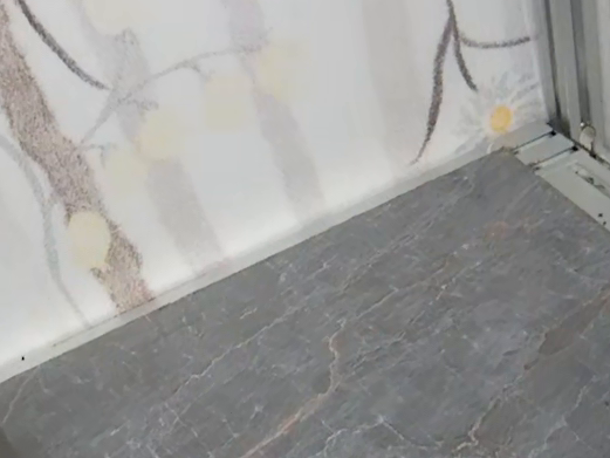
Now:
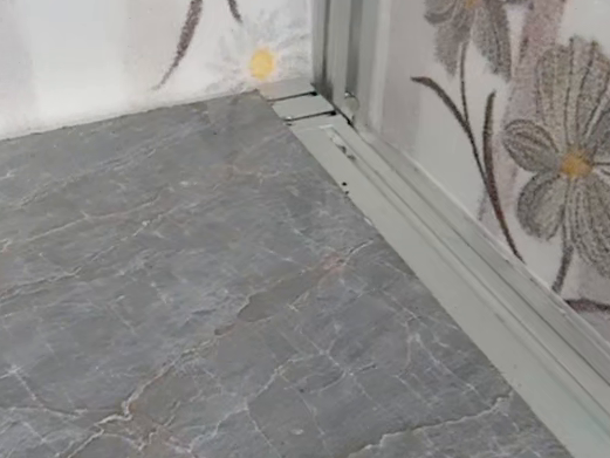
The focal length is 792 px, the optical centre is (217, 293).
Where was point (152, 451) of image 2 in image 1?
out of view
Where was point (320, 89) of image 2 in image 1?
[557, 127]
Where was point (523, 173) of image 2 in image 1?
out of view
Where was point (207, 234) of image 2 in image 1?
[497, 283]
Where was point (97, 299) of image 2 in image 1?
[424, 353]
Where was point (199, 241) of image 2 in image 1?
[492, 291]
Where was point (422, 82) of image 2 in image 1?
out of view
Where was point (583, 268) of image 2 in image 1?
out of view
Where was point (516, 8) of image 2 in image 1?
out of view
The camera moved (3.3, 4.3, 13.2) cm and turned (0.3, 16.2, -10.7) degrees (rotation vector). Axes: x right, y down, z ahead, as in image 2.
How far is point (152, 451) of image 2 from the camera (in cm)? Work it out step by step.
Match in image 1: out of view, so can't triangulate
Estimated depth ≈ 28.8 cm
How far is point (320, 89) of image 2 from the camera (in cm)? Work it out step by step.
Match in image 1: (557, 127)
Lens distortion: small, but non-square pixels can throw off triangulation
Estimated depth ≈ 53.2 cm
